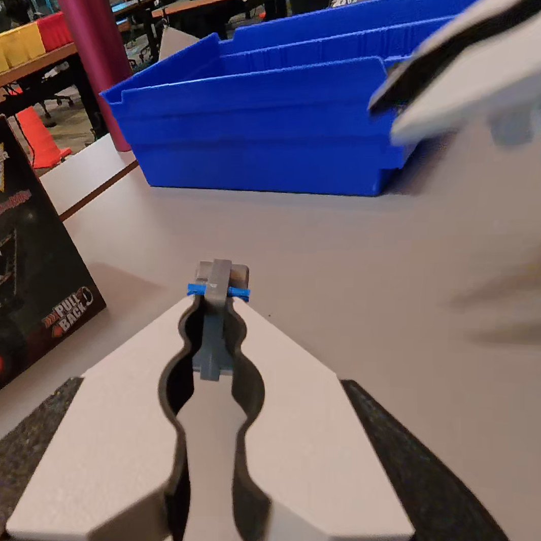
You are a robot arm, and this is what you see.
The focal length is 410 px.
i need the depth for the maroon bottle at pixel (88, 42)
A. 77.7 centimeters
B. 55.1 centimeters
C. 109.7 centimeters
B. 55.1 centimeters
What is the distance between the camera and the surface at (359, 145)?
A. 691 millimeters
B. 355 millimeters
B. 355 millimeters
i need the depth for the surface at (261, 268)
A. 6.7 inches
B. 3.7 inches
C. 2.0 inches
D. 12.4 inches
D. 12.4 inches
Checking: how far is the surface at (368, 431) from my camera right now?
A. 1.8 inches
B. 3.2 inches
B. 3.2 inches
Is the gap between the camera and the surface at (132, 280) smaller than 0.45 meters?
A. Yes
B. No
A. Yes
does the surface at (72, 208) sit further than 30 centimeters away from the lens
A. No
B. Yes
B. Yes
